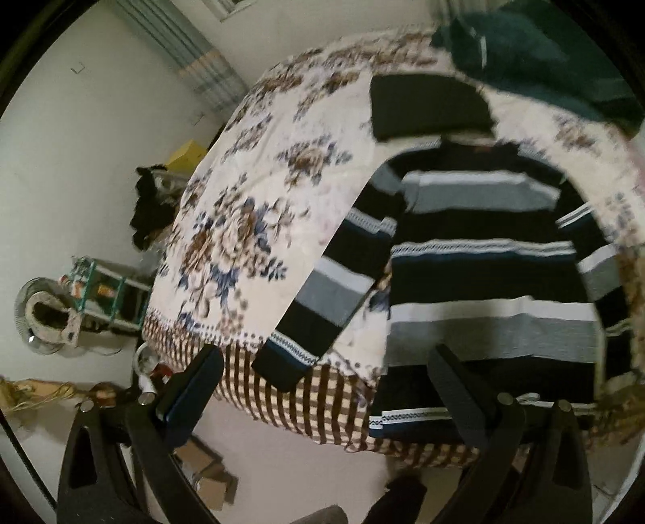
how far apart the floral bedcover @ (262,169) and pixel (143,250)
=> Looks like 117.0 cm.
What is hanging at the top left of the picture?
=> A striped curtain.
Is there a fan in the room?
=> Yes, on the left.
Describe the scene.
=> A striped long-sleeved sweater lies spread out on a bed with a floral cover, next to a folded dark garment. Black gripper jaws are visible at the bottom, and a fan and a green-framed item stand near the white wall on the left.
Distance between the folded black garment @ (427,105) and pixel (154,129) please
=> They're about 194.1 cm apart.
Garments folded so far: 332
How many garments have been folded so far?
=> 332 garments have been folded so far.
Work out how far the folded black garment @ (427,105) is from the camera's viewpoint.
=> Maybe 45.0 cm.
